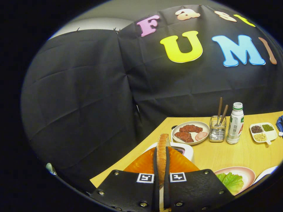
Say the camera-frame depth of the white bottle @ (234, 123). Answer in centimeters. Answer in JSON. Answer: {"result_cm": 21.9}
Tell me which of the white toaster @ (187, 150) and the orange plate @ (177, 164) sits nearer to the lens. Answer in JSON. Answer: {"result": "orange plate"}
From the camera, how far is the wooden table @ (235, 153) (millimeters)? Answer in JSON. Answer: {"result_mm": 189}
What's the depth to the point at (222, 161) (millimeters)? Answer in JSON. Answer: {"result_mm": 200}
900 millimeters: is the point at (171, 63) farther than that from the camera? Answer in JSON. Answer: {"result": false}
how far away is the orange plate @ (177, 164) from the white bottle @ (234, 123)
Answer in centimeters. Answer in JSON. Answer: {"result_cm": 32.8}
